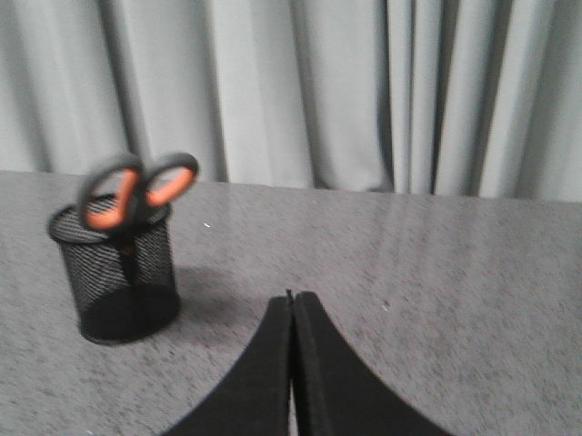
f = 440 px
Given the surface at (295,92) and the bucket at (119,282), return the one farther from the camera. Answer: surface at (295,92)
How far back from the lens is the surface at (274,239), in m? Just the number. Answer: 0.501
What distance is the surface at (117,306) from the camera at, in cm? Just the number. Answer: 33.2
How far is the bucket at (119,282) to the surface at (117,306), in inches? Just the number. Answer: 0.8
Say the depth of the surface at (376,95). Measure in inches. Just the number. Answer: 23.8
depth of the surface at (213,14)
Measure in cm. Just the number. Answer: 58.9
